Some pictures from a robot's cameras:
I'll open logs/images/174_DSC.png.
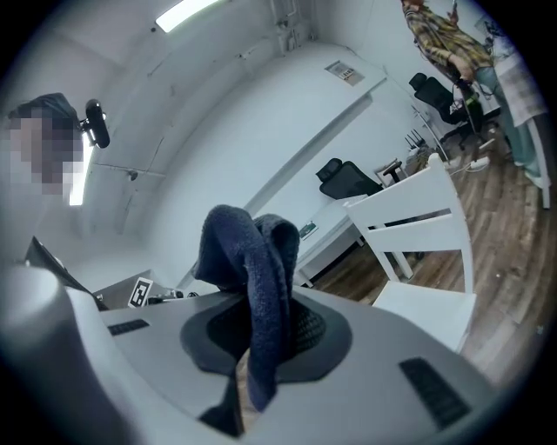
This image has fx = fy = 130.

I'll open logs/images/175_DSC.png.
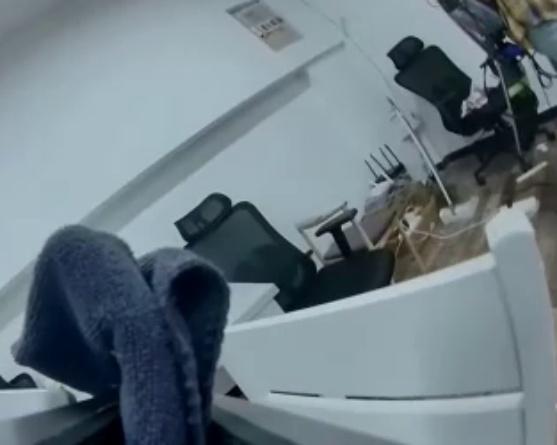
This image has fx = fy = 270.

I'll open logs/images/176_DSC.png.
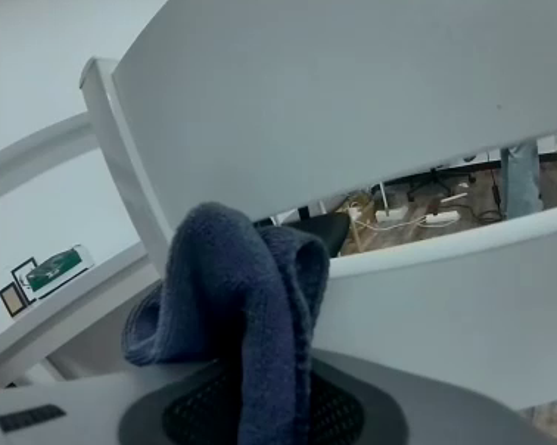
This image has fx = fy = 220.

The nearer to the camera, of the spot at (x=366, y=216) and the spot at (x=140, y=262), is the spot at (x=140, y=262).
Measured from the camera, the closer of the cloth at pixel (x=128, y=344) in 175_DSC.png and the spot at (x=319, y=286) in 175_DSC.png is the cloth at pixel (x=128, y=344) in 175_DSC.png.
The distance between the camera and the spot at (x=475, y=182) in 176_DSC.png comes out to 1.6m.
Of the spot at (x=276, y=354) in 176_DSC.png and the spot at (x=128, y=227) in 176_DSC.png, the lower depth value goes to the spot at (x=276, y=354) in 176_DSC.png.
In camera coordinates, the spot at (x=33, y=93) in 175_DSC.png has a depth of 1.2m.
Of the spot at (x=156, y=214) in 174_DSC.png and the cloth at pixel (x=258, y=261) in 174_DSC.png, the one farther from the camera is the spot at (x=156, y=214) in 174_DSC.png.
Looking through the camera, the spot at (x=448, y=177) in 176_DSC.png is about 2.0m away.
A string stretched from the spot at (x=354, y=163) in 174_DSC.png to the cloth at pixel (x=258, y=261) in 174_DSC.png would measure 2.0m.
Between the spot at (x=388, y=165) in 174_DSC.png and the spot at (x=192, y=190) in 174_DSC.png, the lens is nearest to the spot at (x=388, y=165) in 174_DSC.png.
